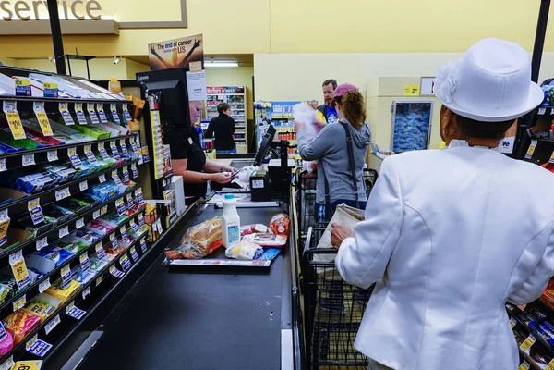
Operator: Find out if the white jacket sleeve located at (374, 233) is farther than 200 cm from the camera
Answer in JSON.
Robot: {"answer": false}
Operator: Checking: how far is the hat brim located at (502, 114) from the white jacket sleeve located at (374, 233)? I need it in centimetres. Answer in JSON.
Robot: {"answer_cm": 44.9}
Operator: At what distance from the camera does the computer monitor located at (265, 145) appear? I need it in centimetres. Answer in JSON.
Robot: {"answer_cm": 265.2}
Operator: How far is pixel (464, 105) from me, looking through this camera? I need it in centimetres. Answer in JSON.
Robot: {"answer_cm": 104.8}
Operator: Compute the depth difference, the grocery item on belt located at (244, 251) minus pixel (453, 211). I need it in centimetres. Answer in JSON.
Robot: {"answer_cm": 60.1}
